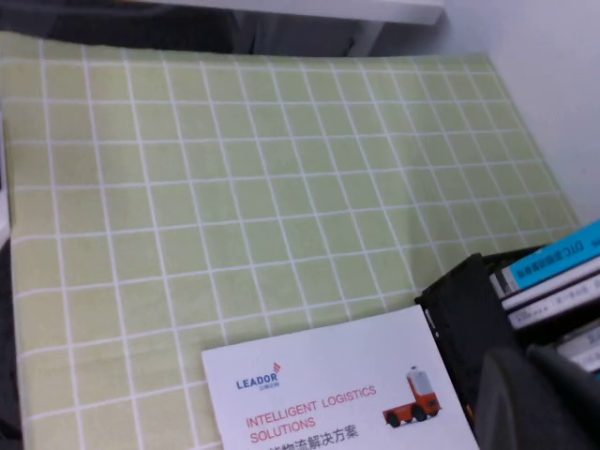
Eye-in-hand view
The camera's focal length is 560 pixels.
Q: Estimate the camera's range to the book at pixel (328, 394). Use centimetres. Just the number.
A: 47.6
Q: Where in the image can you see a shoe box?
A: Can't see any shoe box
